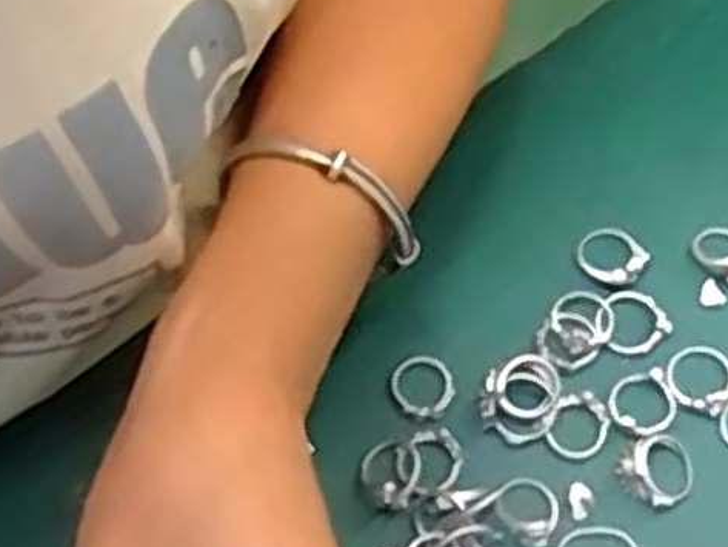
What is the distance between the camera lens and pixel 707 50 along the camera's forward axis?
0.410 meters

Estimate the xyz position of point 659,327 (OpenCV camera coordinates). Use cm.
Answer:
(9.5, 1.7, 36.4)

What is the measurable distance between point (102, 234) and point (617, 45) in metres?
0.228

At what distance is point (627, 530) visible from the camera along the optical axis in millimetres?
338

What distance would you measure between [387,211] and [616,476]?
110 millimetres

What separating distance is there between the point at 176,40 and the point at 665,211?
0.662 ft

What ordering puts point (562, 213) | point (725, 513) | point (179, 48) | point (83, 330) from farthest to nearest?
point (562, 213), point (725, 513), point (83, 330), point (179, 48)

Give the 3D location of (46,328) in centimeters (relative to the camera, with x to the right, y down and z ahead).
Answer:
(-8.0, 1.4, 29.2)

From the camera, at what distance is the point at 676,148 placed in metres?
0.398

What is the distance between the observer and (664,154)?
1.300 ft

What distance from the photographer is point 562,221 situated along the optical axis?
0.384 metres

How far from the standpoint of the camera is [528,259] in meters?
0.378

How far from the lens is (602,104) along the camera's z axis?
1.323ft

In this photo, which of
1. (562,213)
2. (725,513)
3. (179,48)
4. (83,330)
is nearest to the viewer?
(179,48)

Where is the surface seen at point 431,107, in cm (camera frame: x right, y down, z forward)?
(2.1, -5.2, 35.4)

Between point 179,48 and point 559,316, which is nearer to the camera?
point 179,48

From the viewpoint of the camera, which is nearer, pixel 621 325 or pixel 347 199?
pixel 347 199

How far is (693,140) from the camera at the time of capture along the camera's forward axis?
39.9 centimetres

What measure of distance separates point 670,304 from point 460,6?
4.62 inches

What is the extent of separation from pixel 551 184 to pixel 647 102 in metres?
0.050

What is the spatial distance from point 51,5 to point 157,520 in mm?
106

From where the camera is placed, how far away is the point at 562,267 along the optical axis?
378 millimetres

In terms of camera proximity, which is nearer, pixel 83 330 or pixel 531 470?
pixel 83 330
